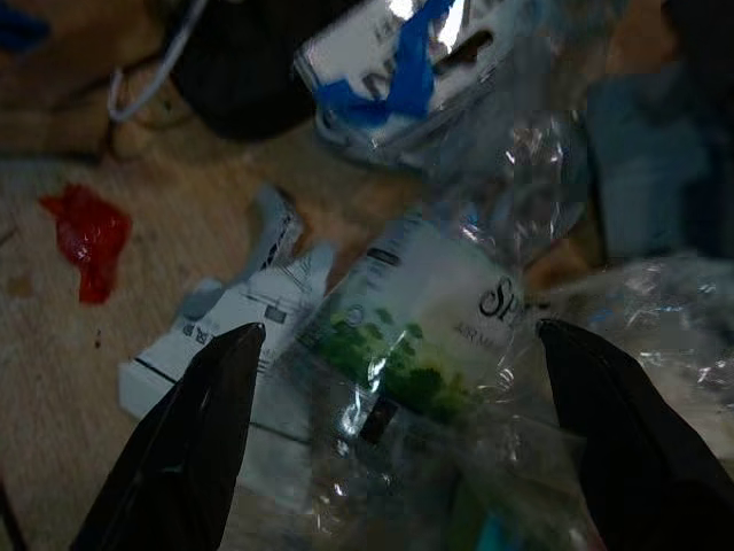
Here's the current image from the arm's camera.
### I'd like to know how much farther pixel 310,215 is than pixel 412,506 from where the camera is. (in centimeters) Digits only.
6.1

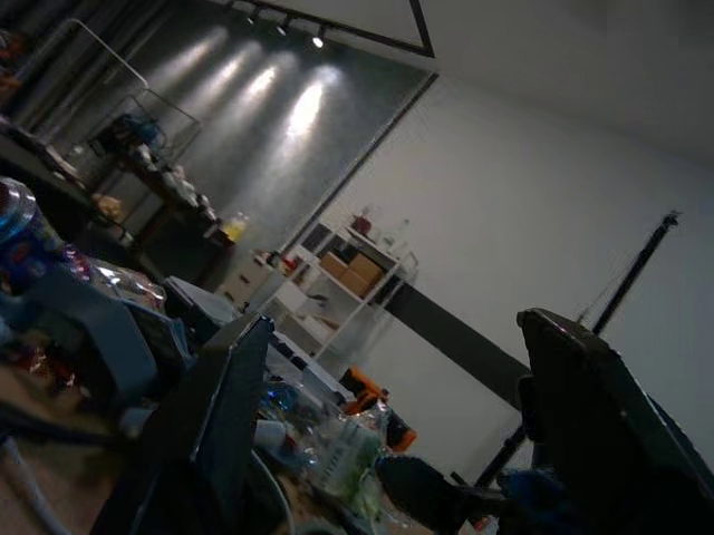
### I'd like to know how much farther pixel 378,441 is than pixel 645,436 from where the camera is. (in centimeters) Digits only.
37.6

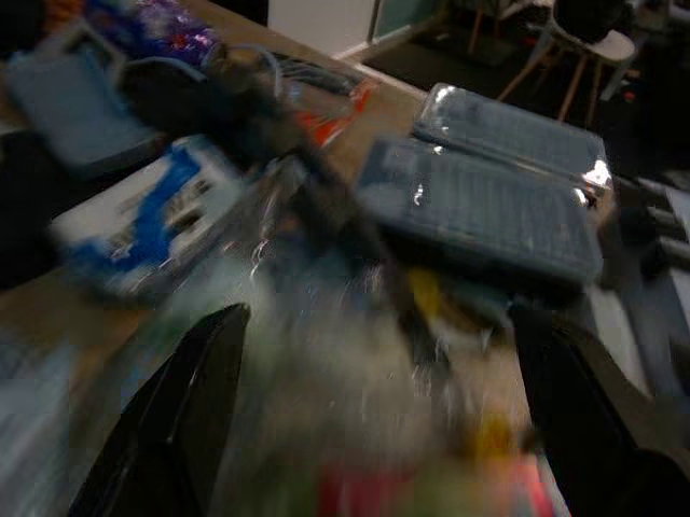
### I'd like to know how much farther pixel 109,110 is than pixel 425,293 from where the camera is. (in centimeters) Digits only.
5.3

